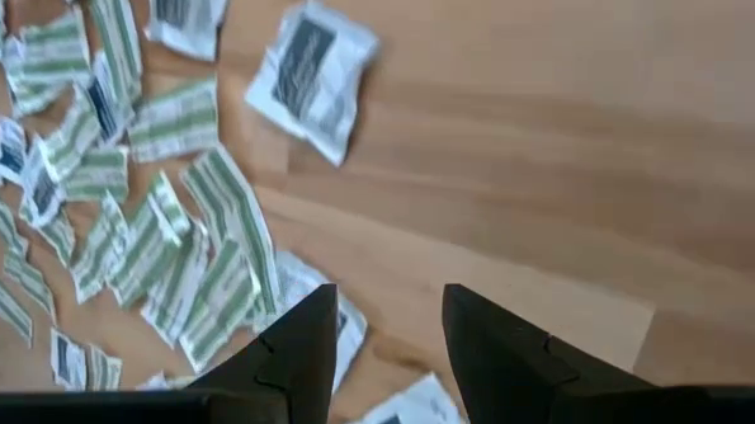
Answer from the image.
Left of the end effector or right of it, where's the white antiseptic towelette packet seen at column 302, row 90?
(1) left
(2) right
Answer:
(1)
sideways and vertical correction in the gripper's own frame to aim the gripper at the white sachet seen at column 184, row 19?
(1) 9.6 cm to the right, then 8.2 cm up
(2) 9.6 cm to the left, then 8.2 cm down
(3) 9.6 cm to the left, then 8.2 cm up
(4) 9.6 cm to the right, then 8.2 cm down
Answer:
(3)
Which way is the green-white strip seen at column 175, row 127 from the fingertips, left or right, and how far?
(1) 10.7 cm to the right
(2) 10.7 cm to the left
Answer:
(2)
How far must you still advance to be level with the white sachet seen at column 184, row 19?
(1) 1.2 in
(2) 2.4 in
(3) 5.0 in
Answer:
(3)
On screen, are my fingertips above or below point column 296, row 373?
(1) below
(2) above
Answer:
(2)
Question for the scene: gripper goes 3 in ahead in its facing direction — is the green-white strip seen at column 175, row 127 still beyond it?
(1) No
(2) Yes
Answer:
(2)
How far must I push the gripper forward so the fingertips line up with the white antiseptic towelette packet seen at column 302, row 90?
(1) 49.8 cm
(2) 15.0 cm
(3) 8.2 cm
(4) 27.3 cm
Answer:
(3)
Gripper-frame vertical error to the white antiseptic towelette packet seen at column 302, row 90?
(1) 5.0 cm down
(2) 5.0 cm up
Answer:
(2)
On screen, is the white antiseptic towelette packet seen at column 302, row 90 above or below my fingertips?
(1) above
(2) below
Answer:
(1)
